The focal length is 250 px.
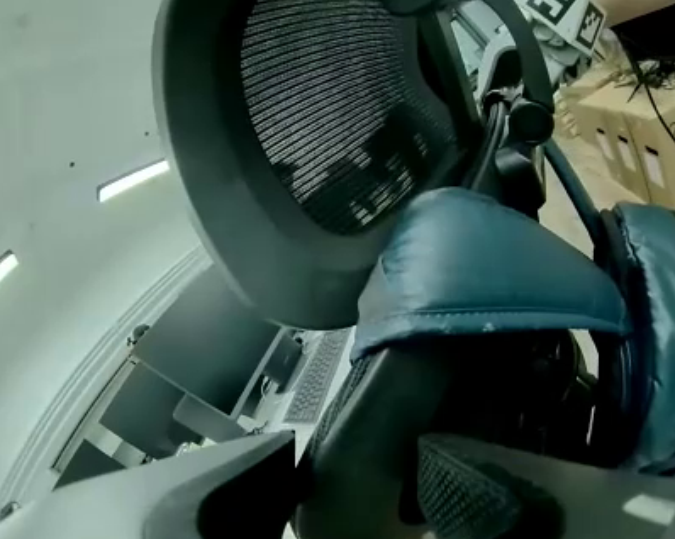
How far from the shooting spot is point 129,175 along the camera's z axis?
2138 mm

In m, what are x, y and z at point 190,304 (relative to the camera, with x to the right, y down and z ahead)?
(-0.409, 0.086, 0.659)

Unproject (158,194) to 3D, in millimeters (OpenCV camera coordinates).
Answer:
(-2640, -1198, 3428)

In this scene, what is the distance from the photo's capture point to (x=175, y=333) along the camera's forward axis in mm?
589

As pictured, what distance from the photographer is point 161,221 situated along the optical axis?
3.354 metres

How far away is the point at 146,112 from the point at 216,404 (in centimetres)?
327.5

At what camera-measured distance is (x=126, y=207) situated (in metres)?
2.988

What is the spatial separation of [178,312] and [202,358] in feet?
0.468

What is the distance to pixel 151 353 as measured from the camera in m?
0.524

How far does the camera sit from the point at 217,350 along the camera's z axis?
0.627m

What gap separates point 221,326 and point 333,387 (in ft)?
1.172

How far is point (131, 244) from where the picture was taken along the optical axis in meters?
2.924

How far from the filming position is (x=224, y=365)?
2.008ft

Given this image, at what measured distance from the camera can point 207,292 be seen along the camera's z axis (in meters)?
0.709

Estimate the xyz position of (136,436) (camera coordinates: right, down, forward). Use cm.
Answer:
(-71.4, 54.4, 64.3)
